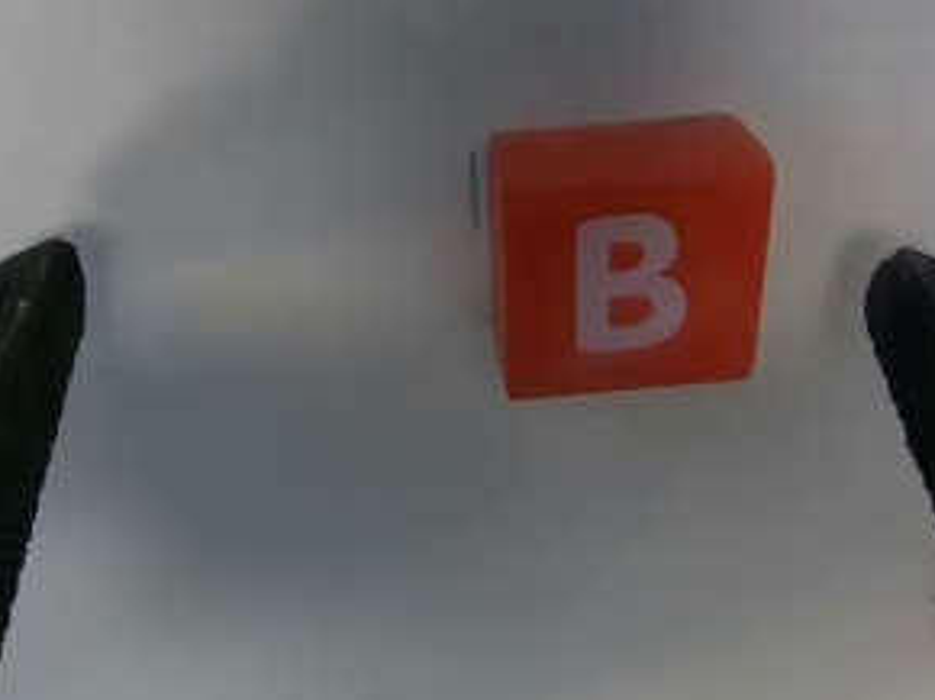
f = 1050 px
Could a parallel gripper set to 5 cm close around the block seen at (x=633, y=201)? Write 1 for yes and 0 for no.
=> 1
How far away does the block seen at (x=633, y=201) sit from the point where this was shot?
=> 11.2 cm
